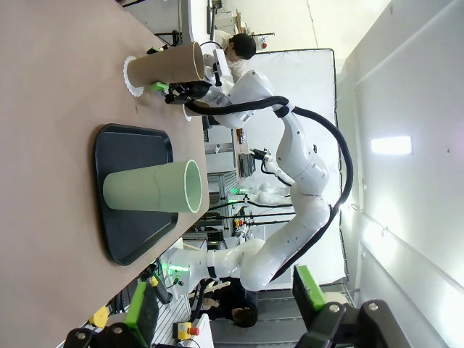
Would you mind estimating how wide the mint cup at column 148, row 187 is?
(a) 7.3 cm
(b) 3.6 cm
a
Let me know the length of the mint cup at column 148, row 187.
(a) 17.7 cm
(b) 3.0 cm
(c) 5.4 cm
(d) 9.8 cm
a
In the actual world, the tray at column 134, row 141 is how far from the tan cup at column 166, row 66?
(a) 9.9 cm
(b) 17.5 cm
b
